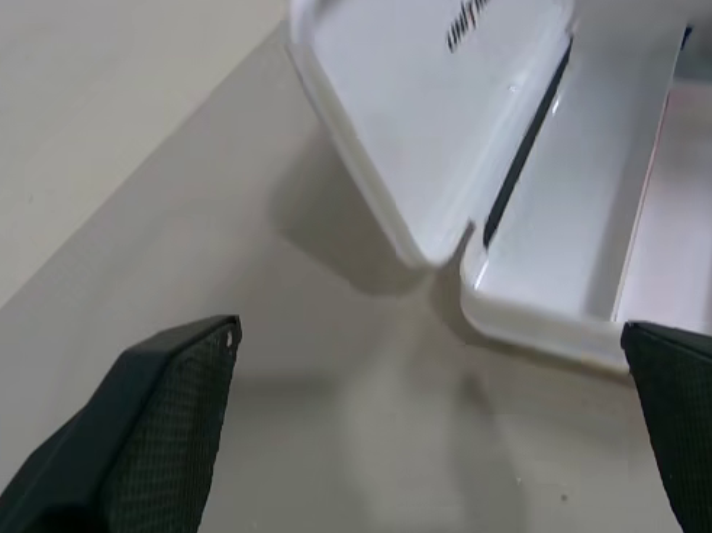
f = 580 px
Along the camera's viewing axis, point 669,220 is 212 mm out.
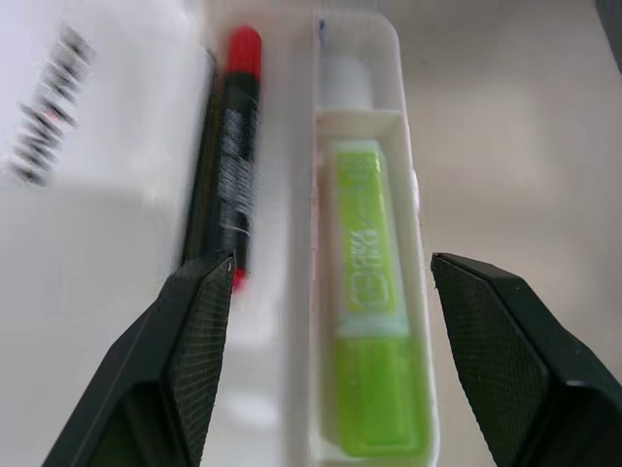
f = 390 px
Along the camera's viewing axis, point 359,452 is 117 mm out.
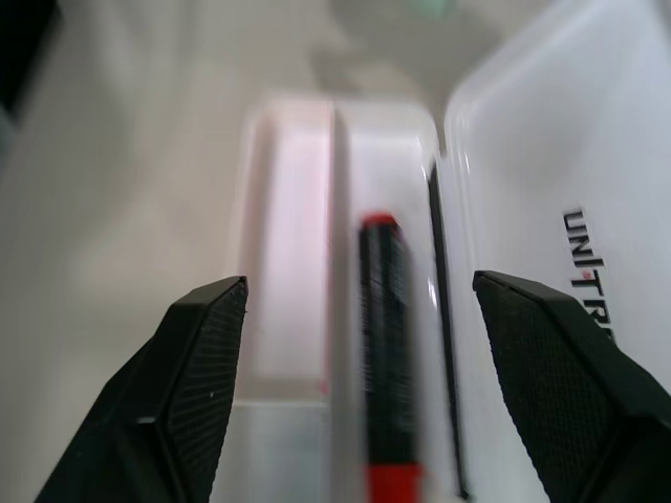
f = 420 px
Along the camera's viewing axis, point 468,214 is 202 mm out.
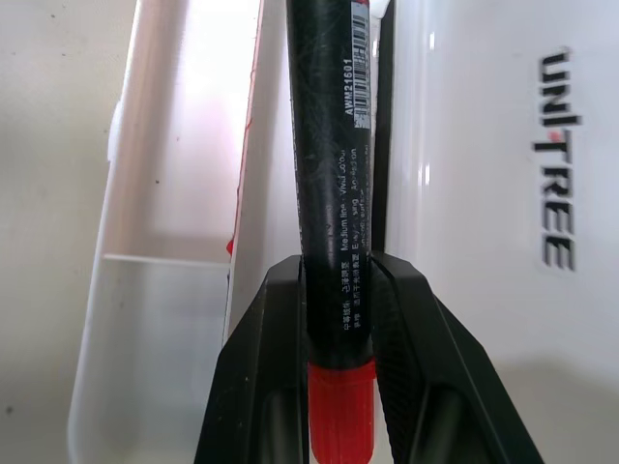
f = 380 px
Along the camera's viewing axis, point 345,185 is 87 mm out.
